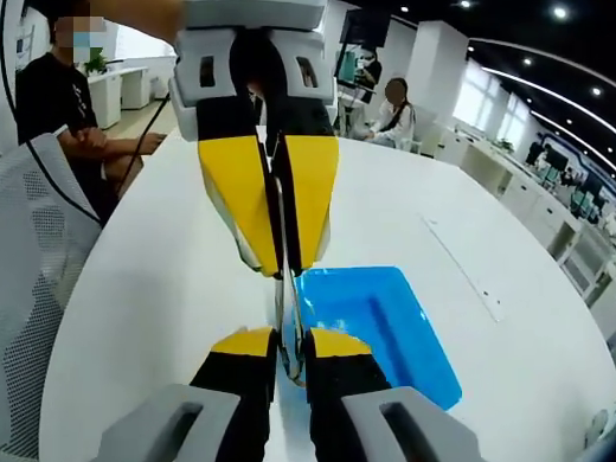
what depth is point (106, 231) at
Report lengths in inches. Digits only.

10.2

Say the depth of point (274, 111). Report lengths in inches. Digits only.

3.6

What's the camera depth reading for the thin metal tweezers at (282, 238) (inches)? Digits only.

3.3

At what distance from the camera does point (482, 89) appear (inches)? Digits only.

150.6

